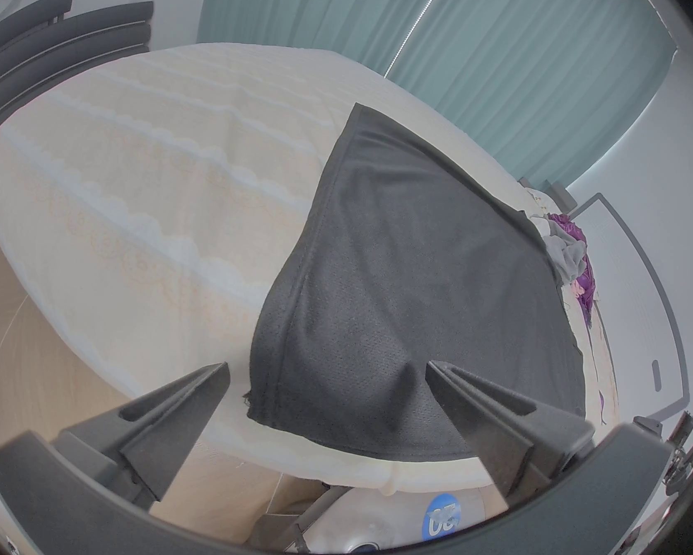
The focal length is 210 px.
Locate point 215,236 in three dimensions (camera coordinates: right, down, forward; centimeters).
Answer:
(-7.5, -2.3, 10.9)

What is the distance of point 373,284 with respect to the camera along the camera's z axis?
137 mm

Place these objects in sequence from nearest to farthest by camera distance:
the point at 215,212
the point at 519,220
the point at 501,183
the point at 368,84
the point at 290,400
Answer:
1. the point at 290,400
2. the point at 215,212
3. the point at 519,220
4. the point at 368,84
5. the point at 501,183

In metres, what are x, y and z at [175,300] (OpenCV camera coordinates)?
(-0.083, 0.013, 0.087)

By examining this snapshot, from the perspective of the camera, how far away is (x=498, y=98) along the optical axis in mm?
988

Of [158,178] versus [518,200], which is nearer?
[158,178]

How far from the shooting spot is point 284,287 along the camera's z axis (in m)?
0.11

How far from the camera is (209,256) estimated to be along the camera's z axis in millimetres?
103

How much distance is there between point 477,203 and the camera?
0.33 metres

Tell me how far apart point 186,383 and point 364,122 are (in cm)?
34.7

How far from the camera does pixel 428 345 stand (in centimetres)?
14.1

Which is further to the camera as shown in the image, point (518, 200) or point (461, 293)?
point (518, 200)

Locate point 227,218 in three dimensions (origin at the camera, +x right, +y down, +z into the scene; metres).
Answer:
(-0.073, -0.036, 0.117)

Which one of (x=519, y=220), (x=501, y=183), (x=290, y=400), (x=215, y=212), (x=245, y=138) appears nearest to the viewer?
(x=290, y=400)

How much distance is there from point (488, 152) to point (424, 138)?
1.44 metres

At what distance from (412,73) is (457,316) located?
64.86 inches

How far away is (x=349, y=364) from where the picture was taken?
0.360ft

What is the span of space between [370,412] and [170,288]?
122 mm

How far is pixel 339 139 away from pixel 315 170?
7.0 centimetres

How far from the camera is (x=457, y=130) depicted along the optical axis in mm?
829

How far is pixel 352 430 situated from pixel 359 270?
92mm

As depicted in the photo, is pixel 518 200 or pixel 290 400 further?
pixel 518 200

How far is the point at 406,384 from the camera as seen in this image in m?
0.12
